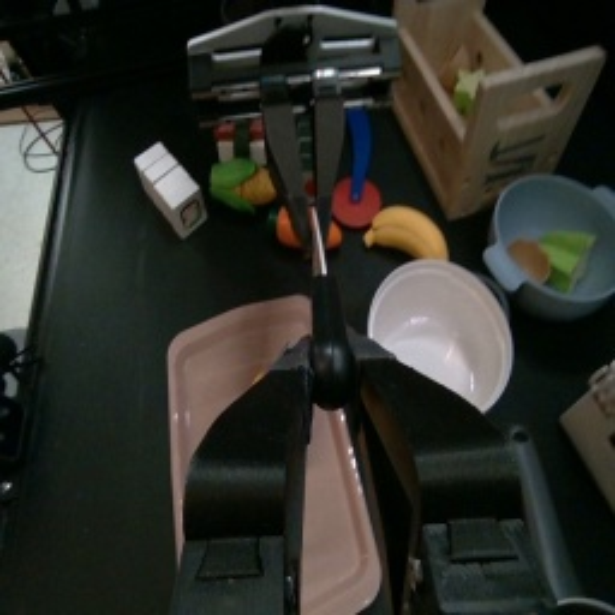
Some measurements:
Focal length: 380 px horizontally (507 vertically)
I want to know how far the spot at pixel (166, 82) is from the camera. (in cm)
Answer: roughly 59.0 cm
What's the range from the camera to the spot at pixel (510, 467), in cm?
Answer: roughly 7.1 cm
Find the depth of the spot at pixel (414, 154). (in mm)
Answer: roughly 465 mm
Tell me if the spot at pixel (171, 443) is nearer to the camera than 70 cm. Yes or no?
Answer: yes
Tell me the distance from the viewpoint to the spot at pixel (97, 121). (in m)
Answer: roughly 0.560 m
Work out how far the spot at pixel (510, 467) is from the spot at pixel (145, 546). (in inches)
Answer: roughly 12.5 in
